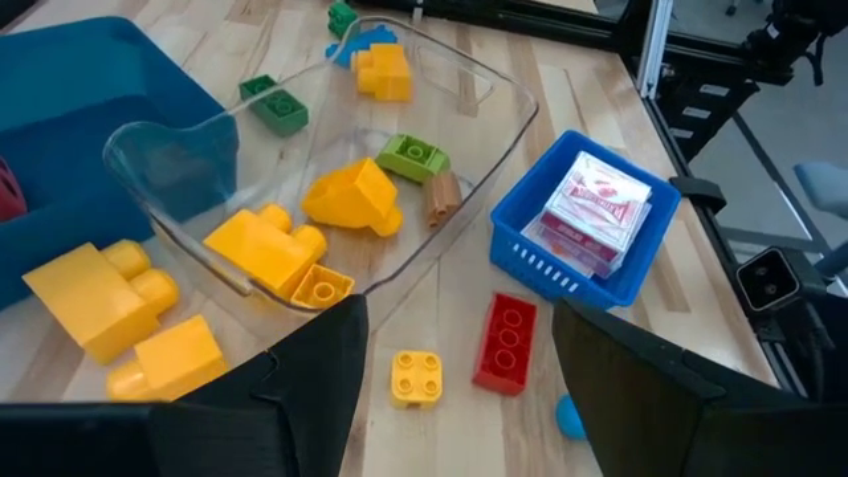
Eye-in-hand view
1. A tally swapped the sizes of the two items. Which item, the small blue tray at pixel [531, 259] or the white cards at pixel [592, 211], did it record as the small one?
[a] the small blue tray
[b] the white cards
a
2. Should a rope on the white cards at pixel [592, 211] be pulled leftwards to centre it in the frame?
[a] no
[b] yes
b
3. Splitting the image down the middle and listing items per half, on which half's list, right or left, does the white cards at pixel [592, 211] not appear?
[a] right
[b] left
b
